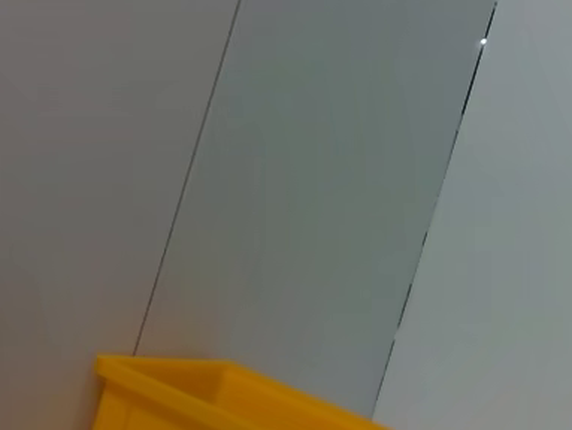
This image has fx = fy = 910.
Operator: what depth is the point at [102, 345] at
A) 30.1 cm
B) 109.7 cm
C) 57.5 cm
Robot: C) 57.5 cm
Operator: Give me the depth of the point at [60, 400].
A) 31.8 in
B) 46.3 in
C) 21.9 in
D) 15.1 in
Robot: C) 21.9 in
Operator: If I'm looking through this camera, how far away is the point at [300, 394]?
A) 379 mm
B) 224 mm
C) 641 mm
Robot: C) 641 mm
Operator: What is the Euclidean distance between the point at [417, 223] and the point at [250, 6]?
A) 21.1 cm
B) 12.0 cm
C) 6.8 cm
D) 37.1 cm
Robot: D) 37.1 cm
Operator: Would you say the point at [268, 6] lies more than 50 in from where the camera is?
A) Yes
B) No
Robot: B) No
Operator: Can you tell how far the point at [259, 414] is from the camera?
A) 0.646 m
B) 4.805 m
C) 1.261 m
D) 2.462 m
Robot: A) 0.646 m
